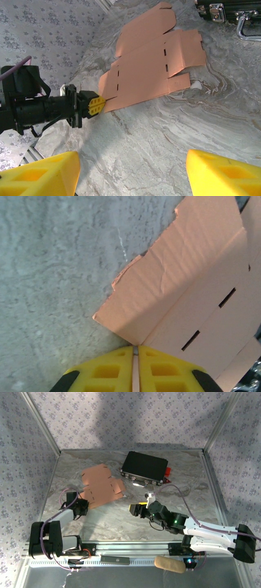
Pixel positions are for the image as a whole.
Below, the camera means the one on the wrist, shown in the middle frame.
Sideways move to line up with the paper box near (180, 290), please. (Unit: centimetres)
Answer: Roughly 2.7 centimetres right for the paper box near (180, 290).
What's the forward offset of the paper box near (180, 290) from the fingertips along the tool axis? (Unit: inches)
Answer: Roughly 0.8 inches ahead of the tips.
